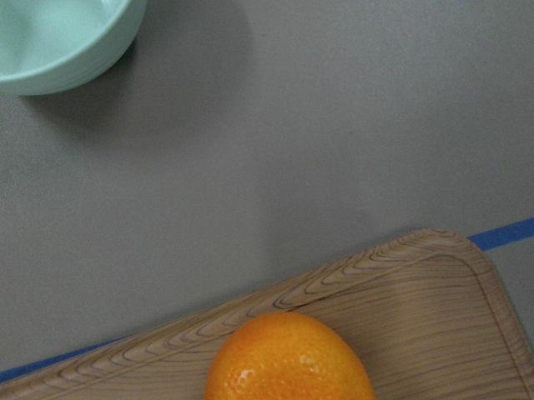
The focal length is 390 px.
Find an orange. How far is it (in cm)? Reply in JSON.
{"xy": [282, 356], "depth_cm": 14.9}
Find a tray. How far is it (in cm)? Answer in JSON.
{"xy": [420, 304], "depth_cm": 19.8}
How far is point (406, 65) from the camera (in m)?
0.235
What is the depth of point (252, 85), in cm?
23.3
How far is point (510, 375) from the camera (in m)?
0.191
